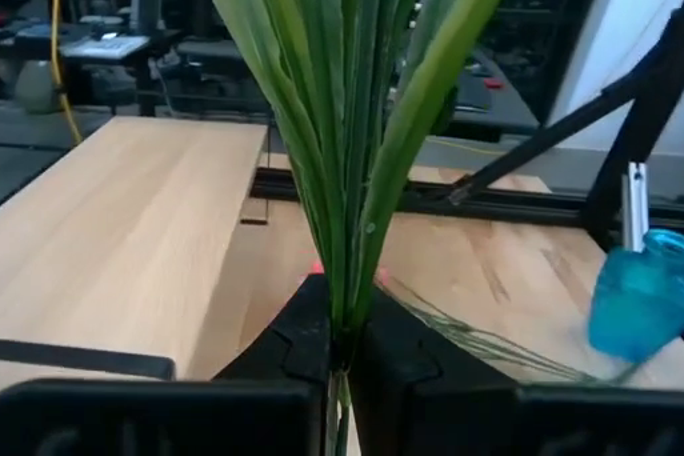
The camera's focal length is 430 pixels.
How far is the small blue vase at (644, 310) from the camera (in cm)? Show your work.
Actual size ~ 13.5 cm
Edge pixels: (628, 359), (670, 232)
Size in the image = sqrt((670 - 628)**2 + (359 - 232)**2) = 134 px
Depth = focal length * actual size / size in the image = 430 * 13.5 / 134 = 43.3 cm
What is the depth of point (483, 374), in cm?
6.0
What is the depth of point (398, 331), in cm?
7.3
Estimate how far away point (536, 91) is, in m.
3.286
